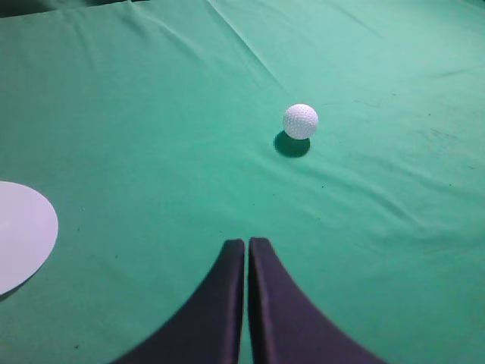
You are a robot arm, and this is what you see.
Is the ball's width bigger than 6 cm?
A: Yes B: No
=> B
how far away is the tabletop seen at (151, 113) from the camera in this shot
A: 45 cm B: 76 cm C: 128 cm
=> A
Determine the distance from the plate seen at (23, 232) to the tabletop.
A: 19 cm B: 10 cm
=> A
